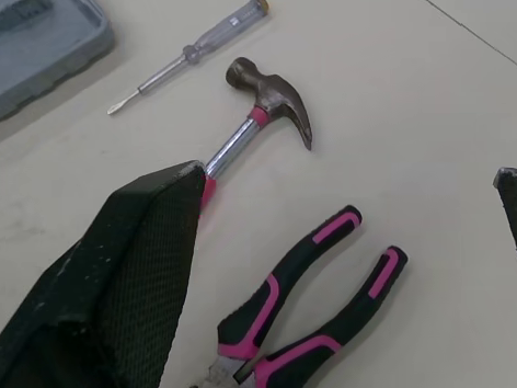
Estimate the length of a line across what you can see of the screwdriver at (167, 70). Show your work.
Actual size ≈ 13.0 cm
Edges: (108, 113), (266, 2)
Apparent size = √((266 - 108)² + (113 - 2)²) = 193 px
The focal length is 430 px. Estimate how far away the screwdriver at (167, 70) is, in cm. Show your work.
Depth = focal length × actual size / apparent size = 430 × 13.0 / 193 = 29.0 cm
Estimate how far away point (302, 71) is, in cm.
29.3
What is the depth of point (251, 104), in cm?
28.1
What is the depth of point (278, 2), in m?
0.321
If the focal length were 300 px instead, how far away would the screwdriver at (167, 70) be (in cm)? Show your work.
Depth = focal length × actual size / apparent size = 300 × 13.0 / 193 = 20.2 cm
